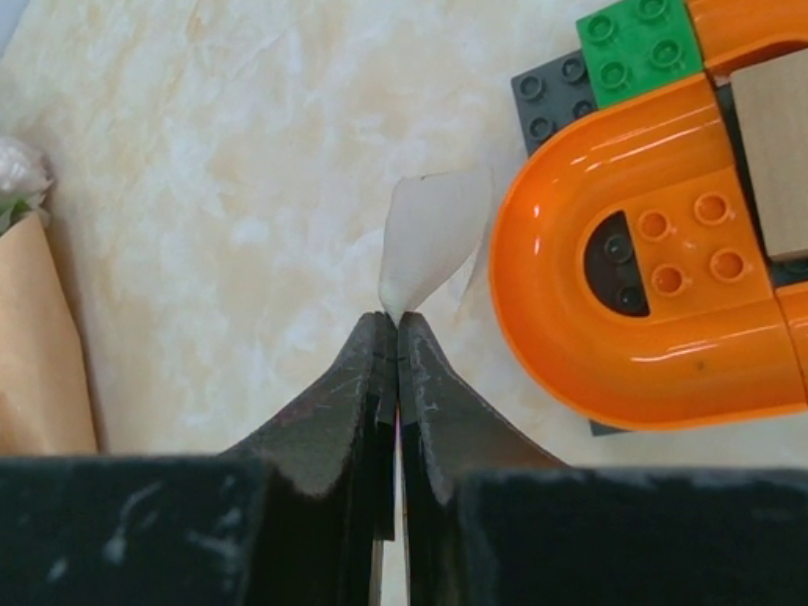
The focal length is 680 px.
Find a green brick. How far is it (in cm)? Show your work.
Location: (636, 38)
Edges: (586, 63), (689, 23)
Size in the image = √((689 - 586)² + (63 - 23)²) = 110 px
True size ≈ 3.1 cm
Depth = focal length × true size / size in the image = 680 × 3.1 / 110 = 19.2 cm
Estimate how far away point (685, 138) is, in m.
0.20
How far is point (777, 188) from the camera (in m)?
0.17
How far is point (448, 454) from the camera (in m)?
0.07
